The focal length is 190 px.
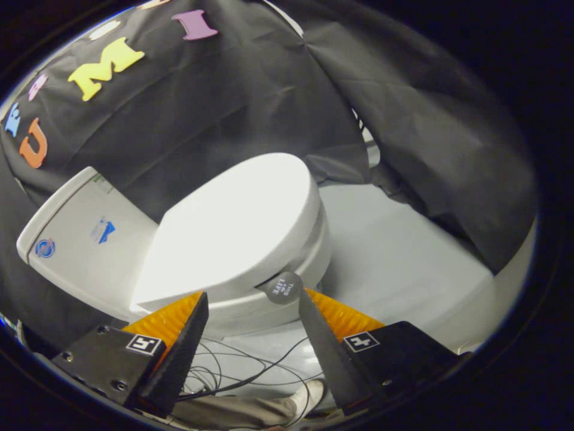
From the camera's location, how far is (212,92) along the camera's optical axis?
67.1 centimetres

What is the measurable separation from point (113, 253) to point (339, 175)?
3.191ft

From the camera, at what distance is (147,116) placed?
611mm

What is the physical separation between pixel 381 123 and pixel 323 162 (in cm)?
46.7

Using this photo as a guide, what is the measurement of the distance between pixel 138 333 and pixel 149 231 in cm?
48.7

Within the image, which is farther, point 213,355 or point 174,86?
point 174,86

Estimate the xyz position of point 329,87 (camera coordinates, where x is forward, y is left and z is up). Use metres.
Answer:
(0.589, -0.201, 0.579)

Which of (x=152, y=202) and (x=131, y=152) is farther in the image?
(x=152, y=202)

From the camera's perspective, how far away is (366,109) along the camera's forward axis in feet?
1.709

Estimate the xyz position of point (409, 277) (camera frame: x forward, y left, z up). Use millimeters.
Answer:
(446, -366, -198)

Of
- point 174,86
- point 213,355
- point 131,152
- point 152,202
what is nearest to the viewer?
point 213,355

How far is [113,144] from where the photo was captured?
604mm

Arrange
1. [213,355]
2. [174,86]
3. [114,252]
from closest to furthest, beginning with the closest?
[114,252] → [213,355] → [174,86]

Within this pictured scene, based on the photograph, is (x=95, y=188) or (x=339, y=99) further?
(x=339, y=99)

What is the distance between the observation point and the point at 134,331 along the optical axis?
61 mm

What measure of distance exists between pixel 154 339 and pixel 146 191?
111.7cm

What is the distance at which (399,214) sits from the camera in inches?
24.46

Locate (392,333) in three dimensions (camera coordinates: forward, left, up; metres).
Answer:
(0.071, -0.061, -0.070)

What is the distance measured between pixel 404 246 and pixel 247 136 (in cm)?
89.6

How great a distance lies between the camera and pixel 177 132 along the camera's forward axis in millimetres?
743

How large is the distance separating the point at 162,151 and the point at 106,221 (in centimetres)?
61.6

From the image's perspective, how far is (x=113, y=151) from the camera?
62.4cm

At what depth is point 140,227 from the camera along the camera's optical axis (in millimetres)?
419
